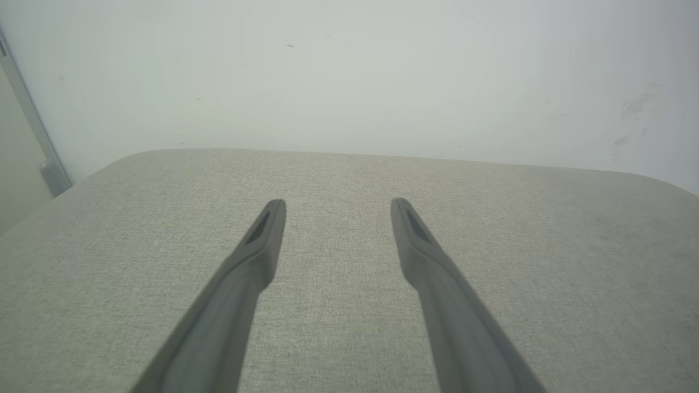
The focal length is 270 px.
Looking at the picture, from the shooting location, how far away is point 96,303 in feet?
0.672

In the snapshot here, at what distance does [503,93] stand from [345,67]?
36.2cm

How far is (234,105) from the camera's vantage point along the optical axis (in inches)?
24.17

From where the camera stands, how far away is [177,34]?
1.769ft

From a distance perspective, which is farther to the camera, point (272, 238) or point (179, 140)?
point (179, 140)

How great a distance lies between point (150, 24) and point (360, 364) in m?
0.699

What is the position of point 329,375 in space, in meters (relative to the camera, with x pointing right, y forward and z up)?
(-0.013, 0.176, -0.127)

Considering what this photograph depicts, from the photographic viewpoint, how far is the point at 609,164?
2.303 ft

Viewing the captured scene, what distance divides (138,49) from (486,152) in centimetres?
82.9

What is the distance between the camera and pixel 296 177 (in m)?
0.392

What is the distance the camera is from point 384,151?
0.676m

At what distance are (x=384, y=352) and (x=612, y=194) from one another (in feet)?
1.526

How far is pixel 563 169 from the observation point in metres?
0.485

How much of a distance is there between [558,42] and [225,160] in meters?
0.712

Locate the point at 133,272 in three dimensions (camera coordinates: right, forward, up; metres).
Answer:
(-0.192, 0.233, -0.078)

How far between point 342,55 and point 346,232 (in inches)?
16.68

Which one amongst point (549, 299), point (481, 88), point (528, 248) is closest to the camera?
point (549, 299)

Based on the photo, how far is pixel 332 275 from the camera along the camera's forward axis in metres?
0.242

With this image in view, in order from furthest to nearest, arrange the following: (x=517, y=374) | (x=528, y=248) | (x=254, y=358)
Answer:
(x=528, y=248), (x=254, y=358), (x=517, y=374)

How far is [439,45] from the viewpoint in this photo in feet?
1.829

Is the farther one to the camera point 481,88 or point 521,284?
point 481,88

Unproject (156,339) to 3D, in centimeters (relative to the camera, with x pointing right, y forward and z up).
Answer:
(-13.8, 18.6, -11.1)
